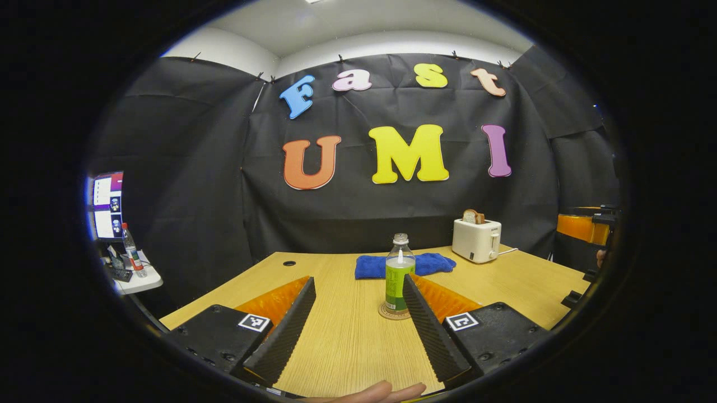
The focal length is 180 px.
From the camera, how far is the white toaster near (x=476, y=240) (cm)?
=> Somewhere near 50.3 cm.
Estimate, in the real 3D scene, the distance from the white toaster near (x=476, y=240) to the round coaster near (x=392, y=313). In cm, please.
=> It's about 40.8 cm.
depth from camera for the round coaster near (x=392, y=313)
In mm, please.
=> Looks like 302 mm.
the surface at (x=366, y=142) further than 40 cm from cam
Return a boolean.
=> true
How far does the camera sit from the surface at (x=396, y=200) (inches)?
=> Approximately 27.8 in.
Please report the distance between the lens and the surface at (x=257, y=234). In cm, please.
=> That's 76.1 cm.
